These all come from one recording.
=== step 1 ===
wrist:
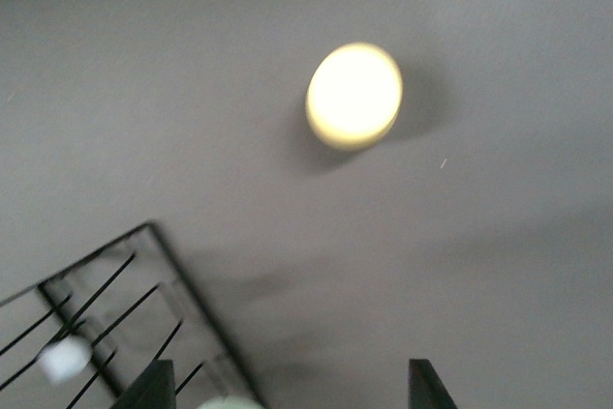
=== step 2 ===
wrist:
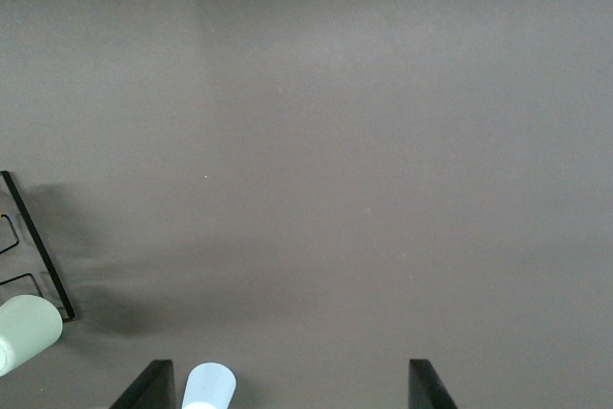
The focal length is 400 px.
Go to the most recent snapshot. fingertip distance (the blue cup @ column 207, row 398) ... 17.6 inches.
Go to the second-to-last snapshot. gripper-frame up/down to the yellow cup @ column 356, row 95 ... 5.3 inches up.
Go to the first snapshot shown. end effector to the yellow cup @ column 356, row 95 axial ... 3.9 inches.
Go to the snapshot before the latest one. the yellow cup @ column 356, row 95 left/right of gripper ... Right.
